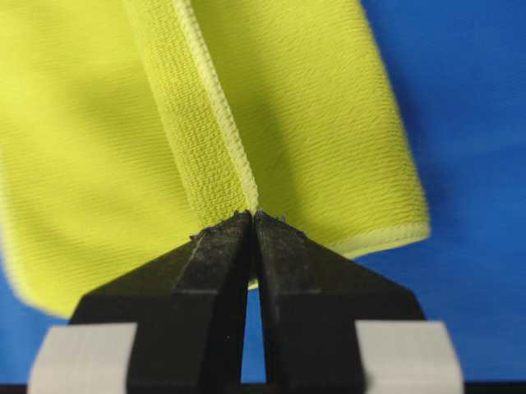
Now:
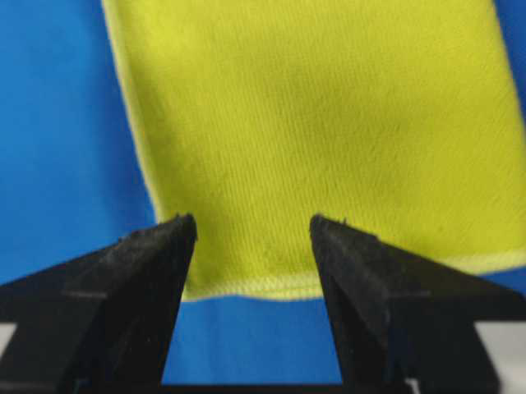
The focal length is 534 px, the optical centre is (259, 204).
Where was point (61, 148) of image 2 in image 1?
out of view
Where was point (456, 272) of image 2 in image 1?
on the gripper
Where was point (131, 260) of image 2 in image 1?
on the gripper
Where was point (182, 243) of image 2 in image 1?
on the gripper
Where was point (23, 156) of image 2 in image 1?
out of view
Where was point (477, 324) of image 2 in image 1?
on the gripper
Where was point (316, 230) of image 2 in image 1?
on the gripper
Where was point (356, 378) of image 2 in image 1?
on the gripper
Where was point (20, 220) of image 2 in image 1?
out of view
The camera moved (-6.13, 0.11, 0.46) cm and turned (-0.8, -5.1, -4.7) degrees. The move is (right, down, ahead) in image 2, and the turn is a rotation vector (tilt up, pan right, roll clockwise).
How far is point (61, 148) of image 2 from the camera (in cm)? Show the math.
Match in image 1: out of view, so can't triangulate
Depth by eye ~ 24.1 cm
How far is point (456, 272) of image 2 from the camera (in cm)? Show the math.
Match in image 1: it moves with the camera, so can't triangulate
Depth by eye ~ 9.8 cm
